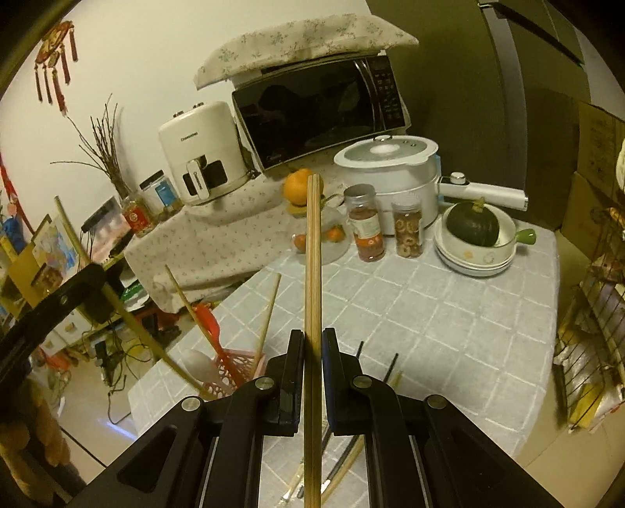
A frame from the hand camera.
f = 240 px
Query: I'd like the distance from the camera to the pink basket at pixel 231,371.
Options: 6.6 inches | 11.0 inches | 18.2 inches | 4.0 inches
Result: 11.0 inches
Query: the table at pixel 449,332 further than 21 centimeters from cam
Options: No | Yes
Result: Yes
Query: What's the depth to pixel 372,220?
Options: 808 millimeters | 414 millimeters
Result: 414 millimeters
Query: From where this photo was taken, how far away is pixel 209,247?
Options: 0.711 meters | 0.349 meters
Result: 0.711 meters
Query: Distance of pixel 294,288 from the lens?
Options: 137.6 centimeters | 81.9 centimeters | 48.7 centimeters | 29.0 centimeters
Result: 48.7 centimeters
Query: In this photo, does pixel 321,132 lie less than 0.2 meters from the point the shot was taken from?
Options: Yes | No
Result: No
